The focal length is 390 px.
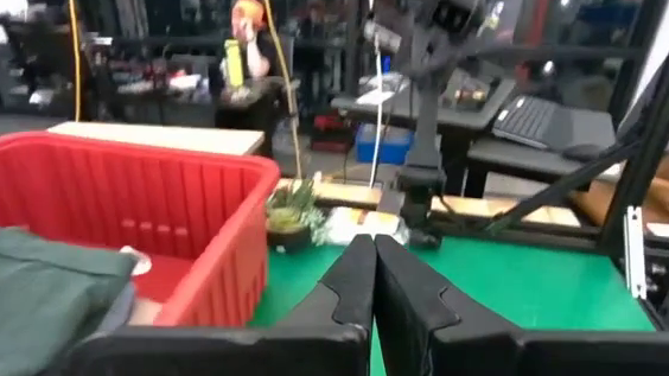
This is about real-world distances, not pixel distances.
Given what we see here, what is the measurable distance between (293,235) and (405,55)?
36.9 centimetres

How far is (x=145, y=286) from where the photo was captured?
590mm

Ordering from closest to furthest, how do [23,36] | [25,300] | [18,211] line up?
[25,300], [18,211], [23,36]

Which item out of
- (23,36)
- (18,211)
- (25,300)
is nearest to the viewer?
(25,300)

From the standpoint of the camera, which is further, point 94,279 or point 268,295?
point 268,295

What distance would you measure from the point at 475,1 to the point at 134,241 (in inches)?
24.32

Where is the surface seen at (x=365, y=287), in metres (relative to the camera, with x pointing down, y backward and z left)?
(0.019, -0.074, -0.006)

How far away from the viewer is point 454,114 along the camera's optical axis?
40.81 inches

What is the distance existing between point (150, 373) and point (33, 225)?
28.86 inches

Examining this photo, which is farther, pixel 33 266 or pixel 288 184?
pixel 288 184

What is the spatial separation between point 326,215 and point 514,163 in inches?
20.46

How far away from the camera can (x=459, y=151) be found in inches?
39.47

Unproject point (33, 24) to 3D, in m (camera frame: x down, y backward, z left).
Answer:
(-1.009, -2.350, 1.852)

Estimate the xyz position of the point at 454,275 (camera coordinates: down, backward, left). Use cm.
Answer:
(15.0, -65.4, -20.6)

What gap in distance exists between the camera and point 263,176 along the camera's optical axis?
52.7 cm

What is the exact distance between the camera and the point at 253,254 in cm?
50.7

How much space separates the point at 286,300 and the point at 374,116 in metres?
0.670

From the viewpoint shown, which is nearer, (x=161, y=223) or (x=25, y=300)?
(x=25, y=300)

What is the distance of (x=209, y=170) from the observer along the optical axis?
0.564m

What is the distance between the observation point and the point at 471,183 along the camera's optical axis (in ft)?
3.379

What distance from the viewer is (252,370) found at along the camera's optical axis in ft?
0.117

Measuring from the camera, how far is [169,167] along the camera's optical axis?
0.571 m
